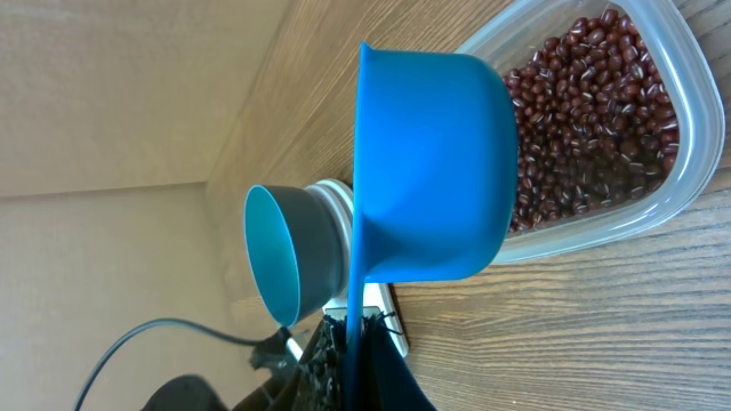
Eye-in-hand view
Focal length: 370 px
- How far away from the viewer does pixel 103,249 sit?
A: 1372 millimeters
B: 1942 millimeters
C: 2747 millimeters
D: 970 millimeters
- D
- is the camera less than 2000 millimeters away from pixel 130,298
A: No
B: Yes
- B
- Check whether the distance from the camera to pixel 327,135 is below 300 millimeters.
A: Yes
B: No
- B
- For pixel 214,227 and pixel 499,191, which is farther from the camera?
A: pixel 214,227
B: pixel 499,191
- A
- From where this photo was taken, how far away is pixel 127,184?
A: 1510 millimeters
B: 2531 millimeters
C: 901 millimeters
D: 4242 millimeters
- C
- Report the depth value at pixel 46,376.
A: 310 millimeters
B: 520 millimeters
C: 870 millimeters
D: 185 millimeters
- C
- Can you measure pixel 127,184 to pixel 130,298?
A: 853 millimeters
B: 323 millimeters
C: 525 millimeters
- B
